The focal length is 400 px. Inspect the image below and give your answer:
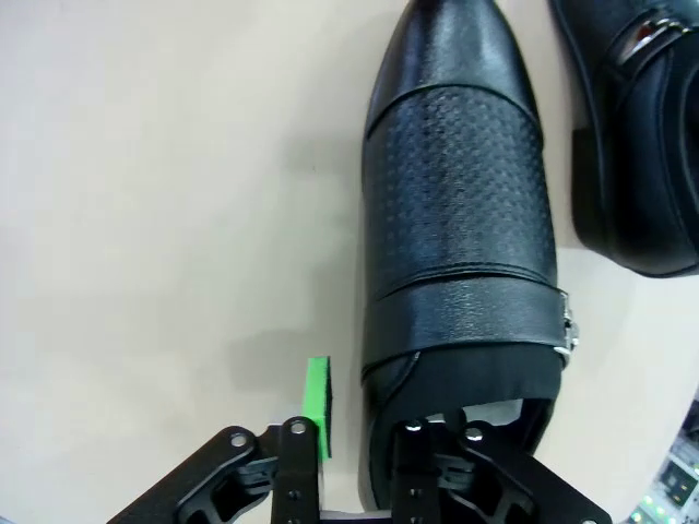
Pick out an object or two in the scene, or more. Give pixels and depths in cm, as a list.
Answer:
- shoe (459, 218): 12.8 cm

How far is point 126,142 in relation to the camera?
16.1 cm

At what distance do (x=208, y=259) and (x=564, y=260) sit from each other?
0.643ft

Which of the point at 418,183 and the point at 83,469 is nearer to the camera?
the point at 418,183

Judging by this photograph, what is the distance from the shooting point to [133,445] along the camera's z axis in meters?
0.20

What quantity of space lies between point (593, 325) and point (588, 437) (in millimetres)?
100

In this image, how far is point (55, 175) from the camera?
0.16 metres

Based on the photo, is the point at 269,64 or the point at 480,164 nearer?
the point at 480,164

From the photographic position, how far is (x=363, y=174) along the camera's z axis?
161mm

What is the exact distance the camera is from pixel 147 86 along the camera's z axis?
0.515ft

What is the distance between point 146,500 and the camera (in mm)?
69

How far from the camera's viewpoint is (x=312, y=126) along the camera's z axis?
0.17 metres

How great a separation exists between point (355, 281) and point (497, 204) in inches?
3.33

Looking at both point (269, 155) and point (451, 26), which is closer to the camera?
point (451, 26)

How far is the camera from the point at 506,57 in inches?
5.56

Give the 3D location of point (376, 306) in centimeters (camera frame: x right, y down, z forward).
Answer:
(0.9, 1.2, 13.0)

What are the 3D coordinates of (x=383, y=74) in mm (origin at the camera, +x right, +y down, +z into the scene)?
(14, -83, 154)

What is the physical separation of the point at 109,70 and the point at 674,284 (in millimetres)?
394
